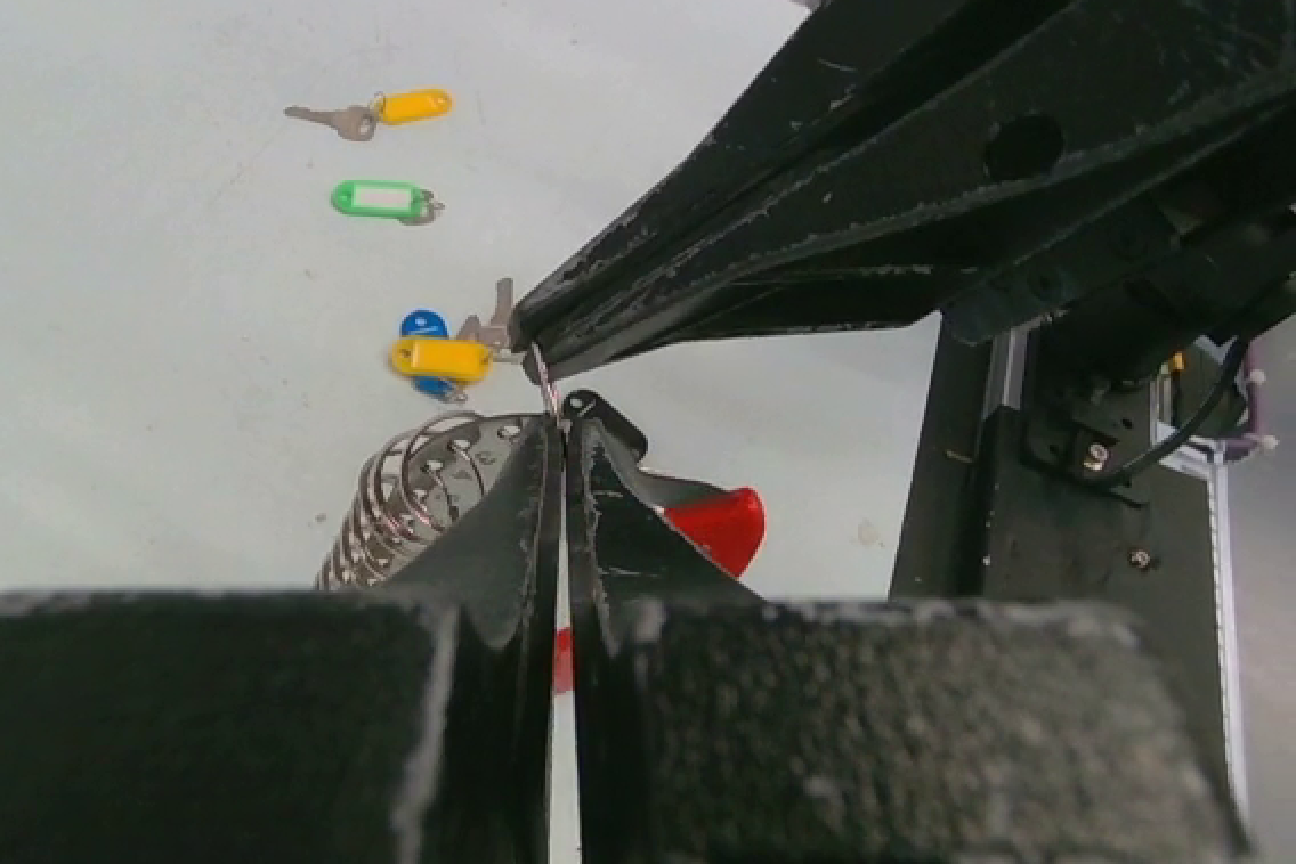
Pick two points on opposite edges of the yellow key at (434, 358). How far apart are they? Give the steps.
Actual size: about 4.7 cm
Endpoints: (390, 354), (488, 363)
Apparent size = sqrt((488 - 390)^2 + (363 - 354)^2) = 98 px
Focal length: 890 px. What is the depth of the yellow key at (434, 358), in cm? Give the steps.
Distance = focal length * actual size / apparent size = 890 * 4.7 / 98 = 42.7 cm
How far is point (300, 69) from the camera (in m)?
0.537
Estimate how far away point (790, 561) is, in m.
0.413
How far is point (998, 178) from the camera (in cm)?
11.0
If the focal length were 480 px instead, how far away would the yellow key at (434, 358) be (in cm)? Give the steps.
Distance = focal length * actual size / apparent size = 480 * 4.7 / 98 = 23.0 cm
